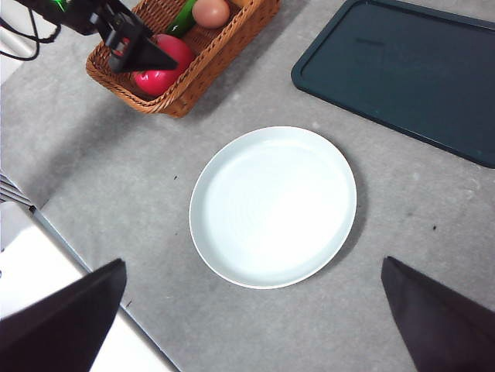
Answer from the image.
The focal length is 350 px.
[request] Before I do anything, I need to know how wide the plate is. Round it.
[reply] About 18 centimeters, judging by the image.
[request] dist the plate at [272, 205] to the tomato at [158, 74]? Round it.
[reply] My estimate is 23 centimeters.
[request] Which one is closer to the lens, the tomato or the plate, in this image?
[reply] The closer one is the plate.
